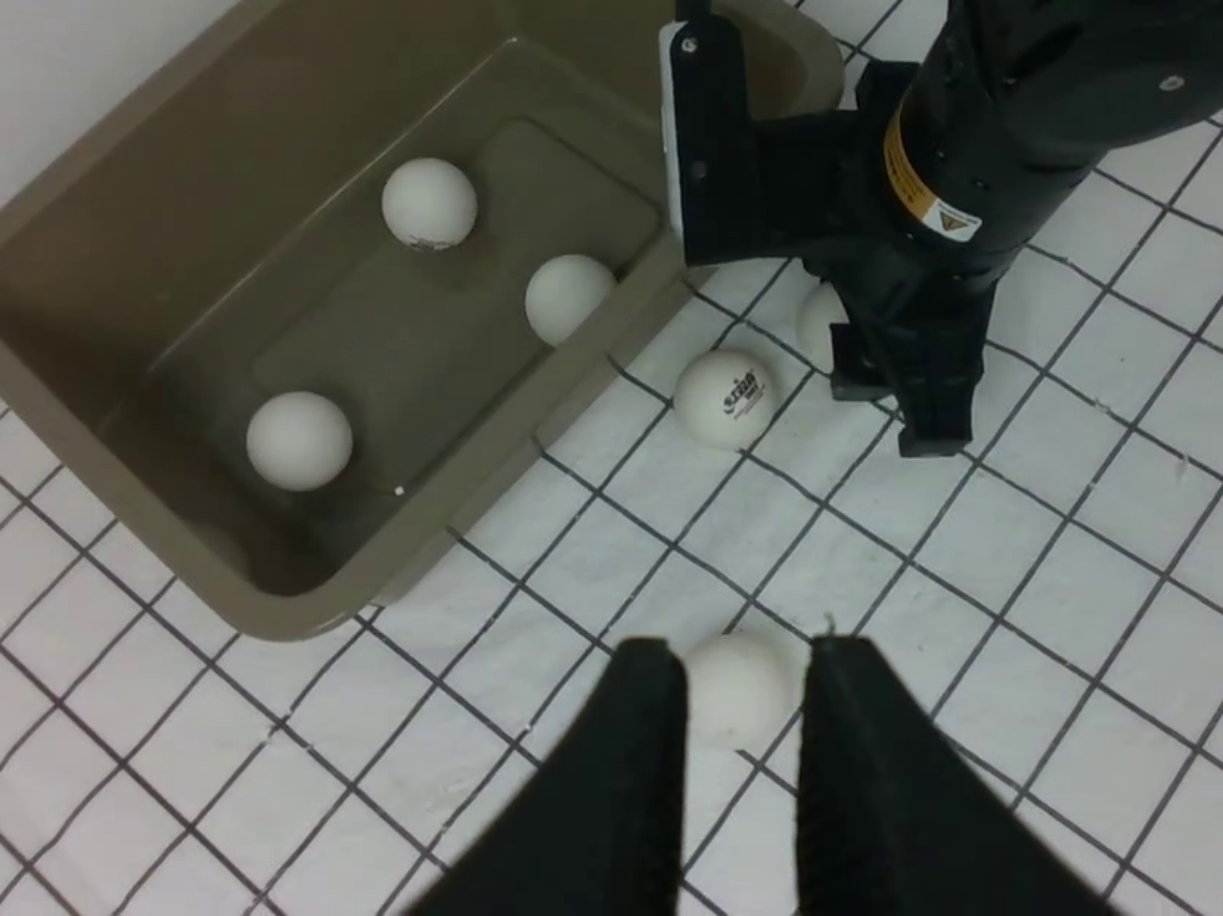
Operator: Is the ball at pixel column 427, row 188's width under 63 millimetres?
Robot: Yes.
